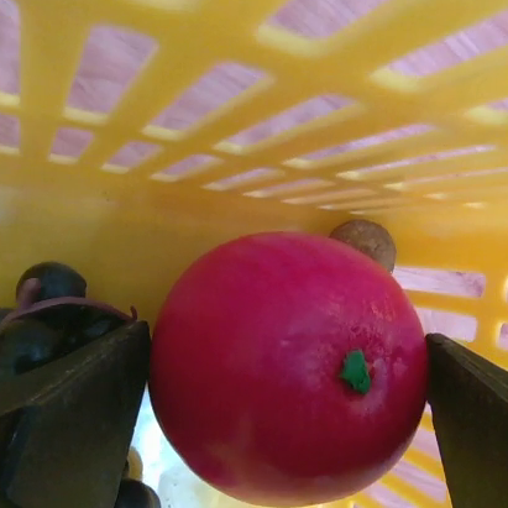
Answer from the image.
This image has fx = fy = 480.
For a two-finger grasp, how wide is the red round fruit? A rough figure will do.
74 millimetres
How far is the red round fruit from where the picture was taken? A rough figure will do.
114 millimetres
